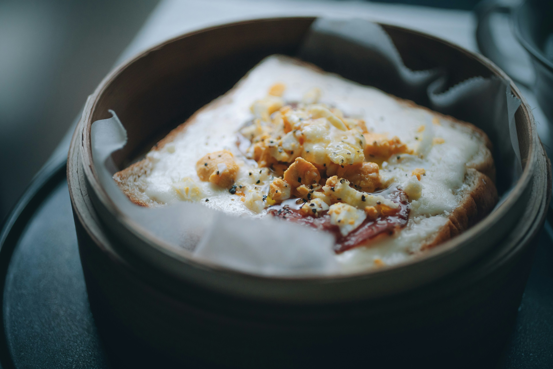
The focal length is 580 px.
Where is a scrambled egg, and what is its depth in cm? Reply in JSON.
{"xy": [307, 161], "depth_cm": 20.3}
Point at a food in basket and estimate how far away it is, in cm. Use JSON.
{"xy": [326, 163], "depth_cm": 20.3}
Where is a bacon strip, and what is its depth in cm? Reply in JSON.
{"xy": [359, 232], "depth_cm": 18.8}
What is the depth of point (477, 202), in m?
0.212
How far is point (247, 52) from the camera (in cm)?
28.5
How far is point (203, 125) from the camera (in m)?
0.248
